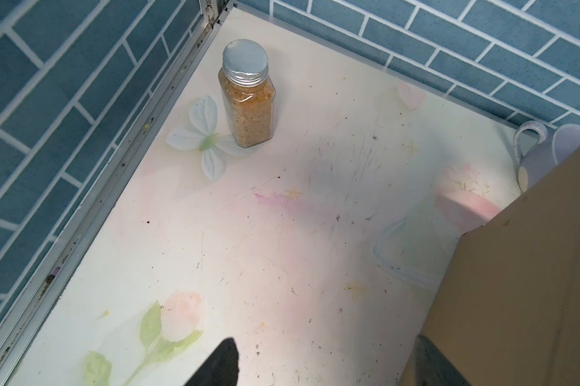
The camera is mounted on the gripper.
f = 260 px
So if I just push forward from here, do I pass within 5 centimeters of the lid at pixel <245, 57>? No.
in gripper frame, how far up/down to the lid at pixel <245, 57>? Up 8.7 centimeters.
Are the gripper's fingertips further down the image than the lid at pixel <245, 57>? Yes.
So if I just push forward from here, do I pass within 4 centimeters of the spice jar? No.
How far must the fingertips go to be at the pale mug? 42.6 centimeters.
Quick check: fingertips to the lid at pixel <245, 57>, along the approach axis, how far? 22.3 centimeters.
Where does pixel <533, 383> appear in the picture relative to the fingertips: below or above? Below.
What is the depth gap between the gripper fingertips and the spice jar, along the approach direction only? 22.2 centimeters.
